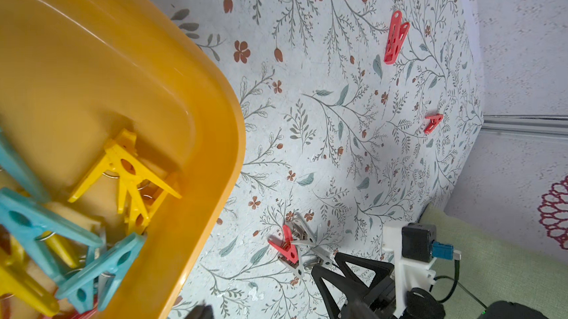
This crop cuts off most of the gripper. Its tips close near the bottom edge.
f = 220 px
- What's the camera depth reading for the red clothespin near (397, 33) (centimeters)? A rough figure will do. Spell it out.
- Thirty centimetres
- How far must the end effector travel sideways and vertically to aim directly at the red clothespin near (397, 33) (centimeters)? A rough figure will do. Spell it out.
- Fifteen centimetres to the right, then thirteen centimetres up
